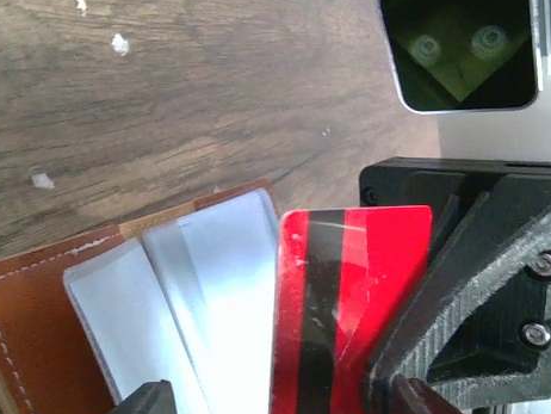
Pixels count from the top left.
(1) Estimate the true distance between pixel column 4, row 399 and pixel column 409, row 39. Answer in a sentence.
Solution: The 3D distance between pixel column 4, row 399 and pixel column 409, row 39 comes to 14.6 centimeters.
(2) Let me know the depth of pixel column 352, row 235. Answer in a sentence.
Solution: Pixel column 352, row 235 appears at a camera distance of 8.6 centimeters.
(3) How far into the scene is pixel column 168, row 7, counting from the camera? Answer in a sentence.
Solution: From where the picture was taken, pixel column 168, row 7 is about 19.7 centimeters away.
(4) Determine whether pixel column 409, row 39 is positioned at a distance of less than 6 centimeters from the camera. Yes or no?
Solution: no
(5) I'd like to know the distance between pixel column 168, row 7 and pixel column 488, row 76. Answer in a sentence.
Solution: From pixel column 168, row 7 to pixel column 488, row 76 it is 13.0 centimeters.
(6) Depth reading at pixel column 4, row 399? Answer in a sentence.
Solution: The camera is separated from pixel column 4, row 399 by 11.0 centimeters.
